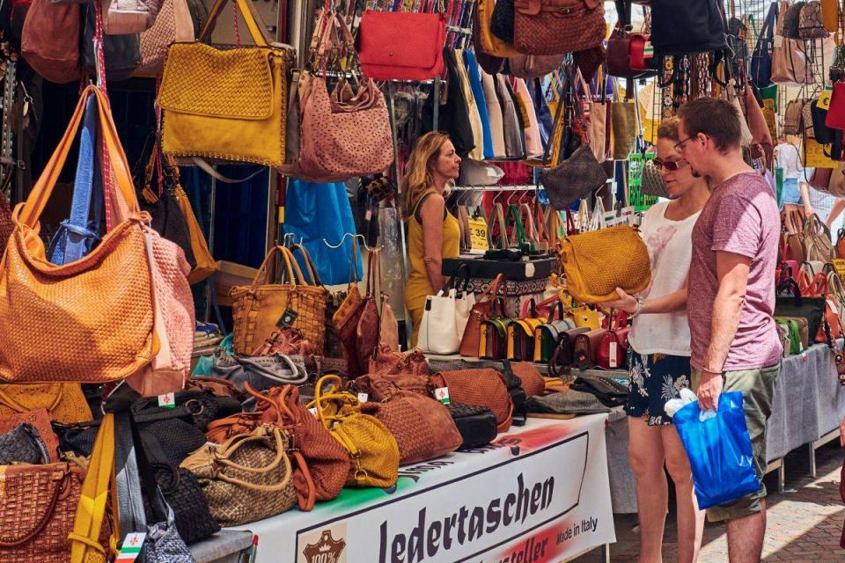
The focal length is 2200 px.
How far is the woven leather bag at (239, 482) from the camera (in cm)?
651.7
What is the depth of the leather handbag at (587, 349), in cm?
1142.1
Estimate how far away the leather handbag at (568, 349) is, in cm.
1144.9
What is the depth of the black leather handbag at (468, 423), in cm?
866.8
